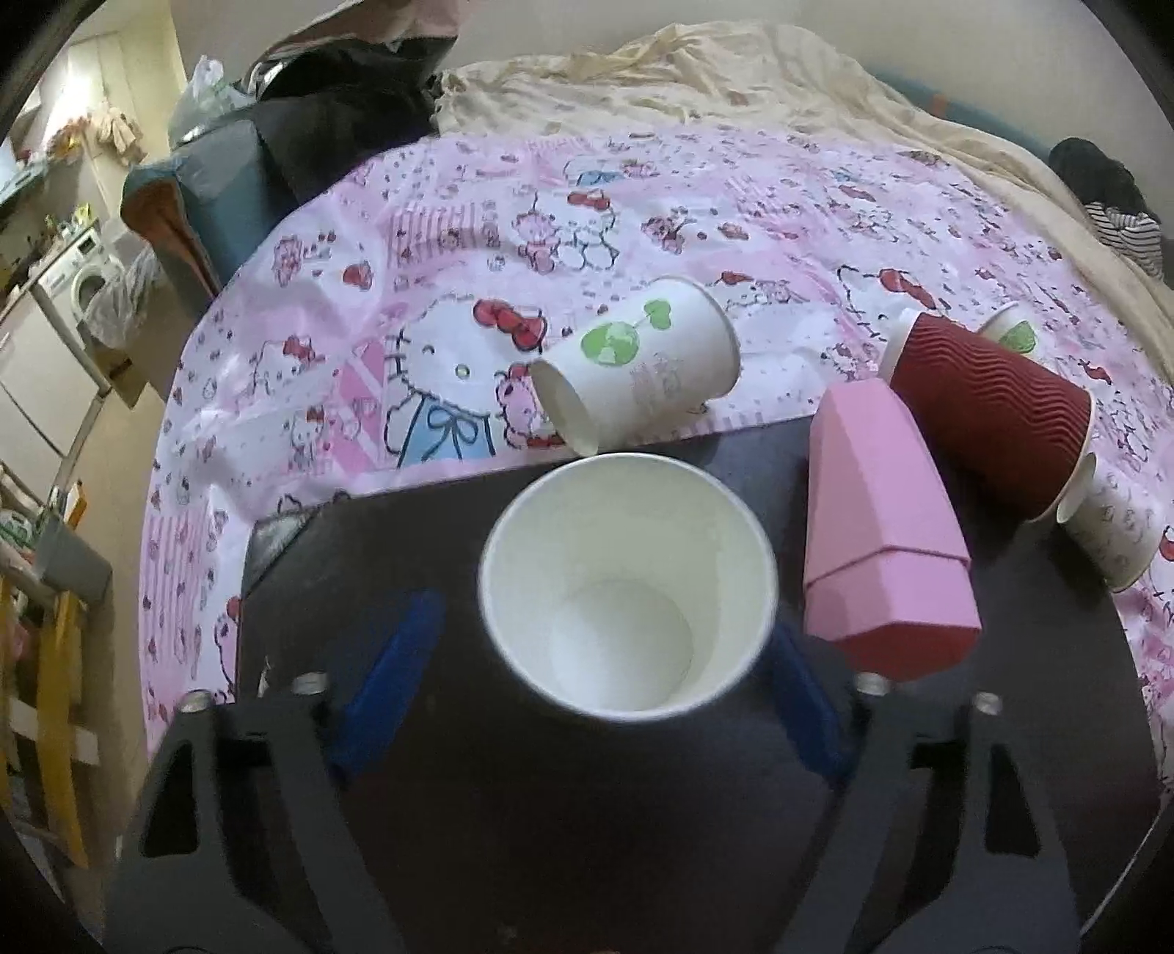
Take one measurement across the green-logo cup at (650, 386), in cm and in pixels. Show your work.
Real size: about 6.2 cm
Edges: (605, 316), (677, 429)
Apparent size = sqrt((677 - 605)^2 + (429 - 316)^2) = 134 px
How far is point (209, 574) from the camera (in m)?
0.17
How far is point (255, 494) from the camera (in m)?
0.20
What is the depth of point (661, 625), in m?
0.14
